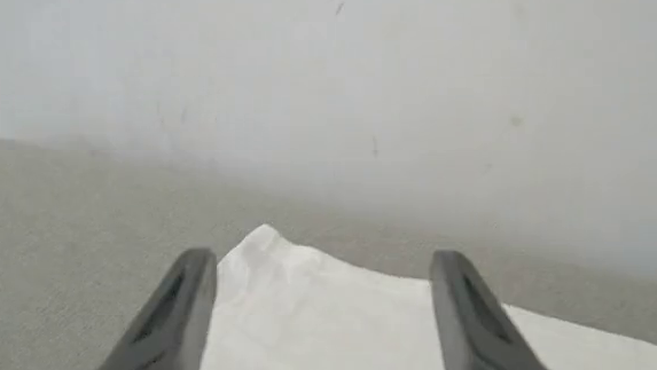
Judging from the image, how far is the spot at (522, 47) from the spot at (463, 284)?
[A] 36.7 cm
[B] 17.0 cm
A
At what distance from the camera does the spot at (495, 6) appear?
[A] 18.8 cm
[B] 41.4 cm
B
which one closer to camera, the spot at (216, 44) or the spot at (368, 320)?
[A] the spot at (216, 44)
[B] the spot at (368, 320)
B
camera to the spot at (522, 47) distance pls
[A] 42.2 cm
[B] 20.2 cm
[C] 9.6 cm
A
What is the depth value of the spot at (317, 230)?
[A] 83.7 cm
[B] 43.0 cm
B
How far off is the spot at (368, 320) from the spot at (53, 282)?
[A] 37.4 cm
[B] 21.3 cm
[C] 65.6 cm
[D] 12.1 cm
B
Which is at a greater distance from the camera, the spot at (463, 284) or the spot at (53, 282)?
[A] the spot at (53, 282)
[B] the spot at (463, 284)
A
